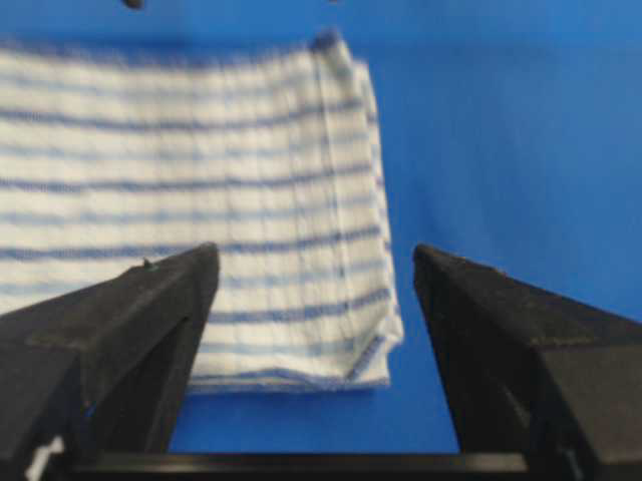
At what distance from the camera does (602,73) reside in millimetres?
299

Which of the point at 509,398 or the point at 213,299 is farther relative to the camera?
the point at 213,299

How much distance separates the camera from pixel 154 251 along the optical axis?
241 millimetres

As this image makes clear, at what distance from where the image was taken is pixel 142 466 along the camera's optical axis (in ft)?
0.295

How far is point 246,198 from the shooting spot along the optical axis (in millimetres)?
253

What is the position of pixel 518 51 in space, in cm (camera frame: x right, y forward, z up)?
(9.8, 29.9, 8.7)

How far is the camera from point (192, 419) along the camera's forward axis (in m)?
0.231

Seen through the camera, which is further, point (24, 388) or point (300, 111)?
point (300, 111)

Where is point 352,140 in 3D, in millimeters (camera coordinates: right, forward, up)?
(17, 258, 39)

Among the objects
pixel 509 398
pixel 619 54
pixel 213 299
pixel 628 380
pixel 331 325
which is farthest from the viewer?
pixel 619 54

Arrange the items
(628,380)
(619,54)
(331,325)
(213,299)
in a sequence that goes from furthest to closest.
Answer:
(619,54), (331,325), (213,299), (628,380)

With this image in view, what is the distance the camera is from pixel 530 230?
0.882 ft

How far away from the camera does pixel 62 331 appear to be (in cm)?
9.8

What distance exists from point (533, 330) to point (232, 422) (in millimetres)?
156

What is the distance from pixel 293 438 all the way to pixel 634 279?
0.513ft

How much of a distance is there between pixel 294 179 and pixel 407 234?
5.2 centimetres

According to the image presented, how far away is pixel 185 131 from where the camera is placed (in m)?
0.261

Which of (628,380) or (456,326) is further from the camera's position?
(456,326)

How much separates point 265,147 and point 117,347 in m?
0.169

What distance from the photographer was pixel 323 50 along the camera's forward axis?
10.45 inches

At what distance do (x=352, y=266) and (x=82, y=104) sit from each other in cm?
12.7

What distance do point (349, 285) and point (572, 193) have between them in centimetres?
11.2

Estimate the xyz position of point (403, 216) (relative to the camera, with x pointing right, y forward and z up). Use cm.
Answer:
(3.9, 26.5, 0.8)
